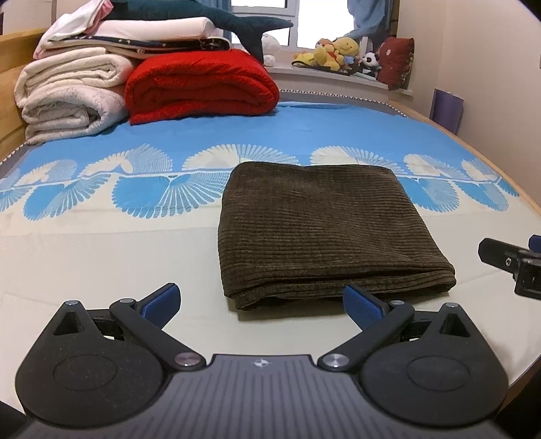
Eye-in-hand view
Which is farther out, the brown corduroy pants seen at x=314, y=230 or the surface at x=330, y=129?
the surface at x=330, y=129

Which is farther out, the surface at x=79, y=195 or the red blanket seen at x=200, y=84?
the red blanket seen at x=200, y=84

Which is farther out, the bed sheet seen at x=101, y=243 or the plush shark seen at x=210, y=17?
the plush shark

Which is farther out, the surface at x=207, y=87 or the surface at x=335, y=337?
the surface at x=207, y=87

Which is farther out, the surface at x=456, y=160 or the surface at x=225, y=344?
the surface at x=456, y=160

